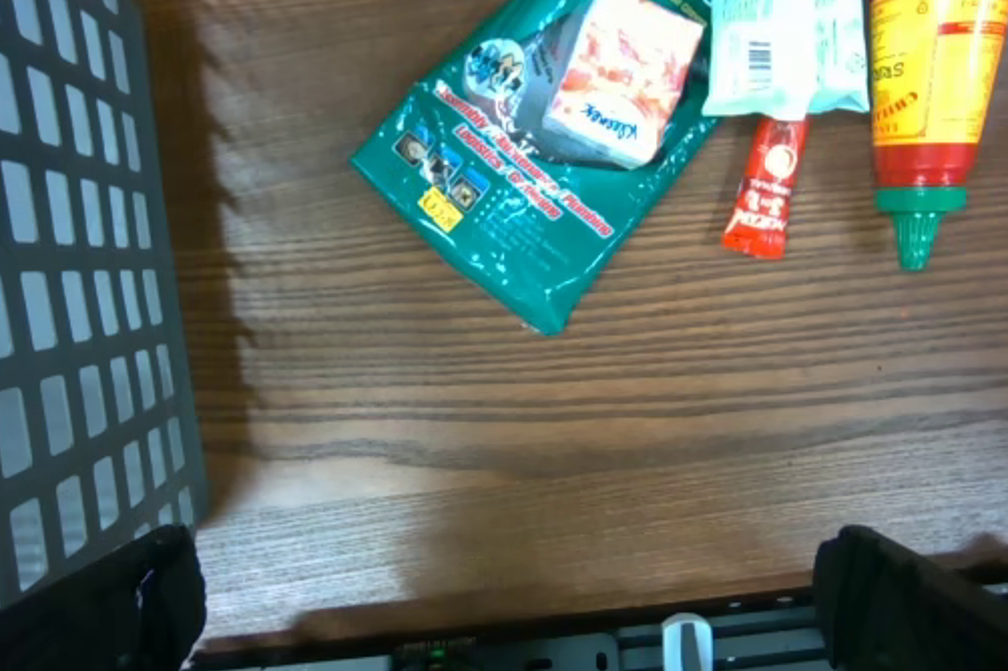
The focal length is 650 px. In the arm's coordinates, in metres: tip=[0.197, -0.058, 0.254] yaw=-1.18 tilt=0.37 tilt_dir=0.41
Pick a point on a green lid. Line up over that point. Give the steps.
Green lid: at (914, 205)
Where the gripper would land: (519, 349)
Error right in the image ≈ 0.197 m
Error up in the image ≈ 0.078 m
Image right, in the arm's axes = (cos(yaw), sin(yaw)) = (cos(-1.18), sin(-1.18)) = (0.381, -0.925)
Image up, in the arm's axes = (-sin(yaw), cos(yaw)) = (0.925, 0.381)
Move = error right × image right + error up × image up = 0.197 × (0.381, -0.925) + 0.078 × (0.925, 0.381) = (0.147, -0.153) m
Target = tip + move = (0.197, -0.058) + (0.147, -0.153) = (0.344, -0.211) m
Length of the move = √(0.147² + (-0.153)²) = 0.212 m
Already lined up (within 0.02 m)? 0.212 ≥ 0.02, so no
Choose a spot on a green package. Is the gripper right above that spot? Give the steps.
Green package: at (527, 155)
Where the gripper would land: (519, 349)
Error right in the image ≈ 0.003 m
Error up in the image ≈ 0.102 m
Image right, in the arm's axes = (cos(yaw), sin(yaw)) = (cos(-1.18), sin(-1.18)) = (0.381, -0.925)
Image up, in the arm's axes = (-sin(yaw), cos(yaw)) = (0.925, 0.381)
Move = error right × image right + error up × image up = 0.003 × (0.381, -0.925) + 0.102 × (0.925, 0.381) = (0.095, 0.036) m
Target = tip + move = (0.197, -0.058) + (0.095, 0.036) = (0.292, -0.022) m
Length of the move = √(0.095² + 0.036²) = 0.102 m
Lined up (within 0.02 m)? 0.102 ≥ 0.02, so no
